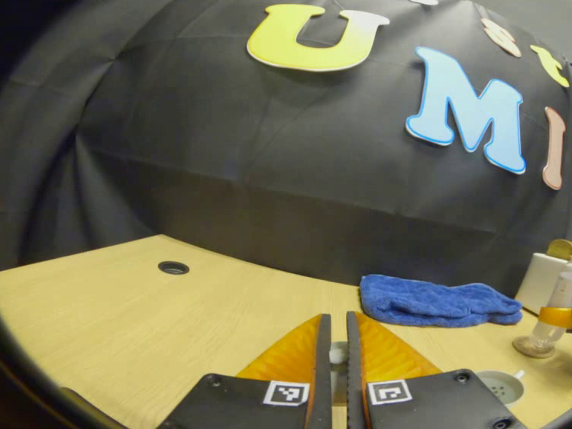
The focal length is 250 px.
(1) Which has the lower depth value, the spot at pixel (173,108) or the spot at pixel (226,317)? Tell me briefly.
Solution: The spot at pixel (226,317).
(2) For this photo, is the spot at pixel (161,347) or the spot at pixel (353,222) closer to the camera? Answer in a sentence.
Solution: The spot at pixel (161,347) is the nearer one.
(3) Q: distance between the spot at pixel (353,222) and the spot at pixel (204,186)? Tell me briefly.
Solution: Best guess: 330mm.
(4) I want to know how far the spot at pixel (169,127) is from the camera. Tell me briefly.
Solution: Maybe 492mm.
(5) What's the depth to the spot at pixel (193,247)? Answer in a sentence.
Solution: The spot at pixel (193,247) sits about 533mm away.
(6) What's the camera's distance to the spot at pixel (204,186)? Answer in a sentence.
Solution: That's 509mm.
